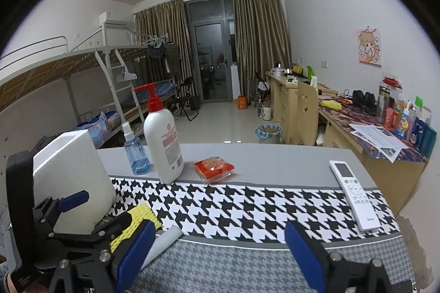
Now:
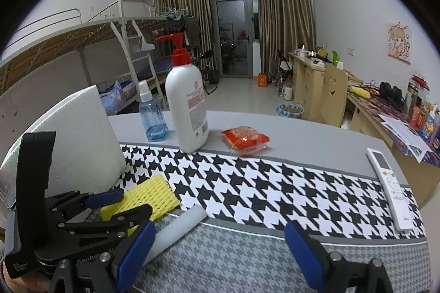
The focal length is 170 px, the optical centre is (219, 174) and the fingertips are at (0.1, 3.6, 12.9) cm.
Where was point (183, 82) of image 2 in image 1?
[158, 126]
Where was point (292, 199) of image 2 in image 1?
[253, 215]
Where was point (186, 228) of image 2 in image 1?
[166, 244]
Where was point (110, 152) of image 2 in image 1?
[102, 185]
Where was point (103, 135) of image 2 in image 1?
[97, 171]
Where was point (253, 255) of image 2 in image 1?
[220, 261]
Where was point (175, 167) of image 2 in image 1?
[157, 196]
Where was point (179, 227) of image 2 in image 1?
[161, 243]
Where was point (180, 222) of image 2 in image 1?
[162, 239]
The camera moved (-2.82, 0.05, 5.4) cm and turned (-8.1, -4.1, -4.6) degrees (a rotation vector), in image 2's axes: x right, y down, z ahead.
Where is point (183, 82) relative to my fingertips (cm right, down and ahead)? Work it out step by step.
Same point in image 1: (158, 126)
Lens distortion: too large to triangulate
Depth ≈ 20.7 cm
Right of the camera ≈ -5.0 cm
Down from the camera ≈ -12.8 cm
From the fingertips = (right, down, depth) − fingertips = (-5.0, -12.8, 20.7) − (0.1, 3.6, 12.9) = (-5.1, -16.4, 7.8) cm
Would closing now pinch that exact spot? no
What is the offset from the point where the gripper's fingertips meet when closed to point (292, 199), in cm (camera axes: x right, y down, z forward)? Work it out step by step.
Same point in image 1: (253, 215)
Lens distortion: too large to triangulate
Depth ≈ 20.6 cm
Right of the camera ≈ 9.5 cm
Down from the camera ≈ 3.3 cm
From the fingertips = (right, down, depth) − fingertips = (9.5, 3.3, 20.6) − (0.1, 3.6, 12.9) = (9.4, -0.3, 7.7) cm
Would closing now pinch that exact spot? no
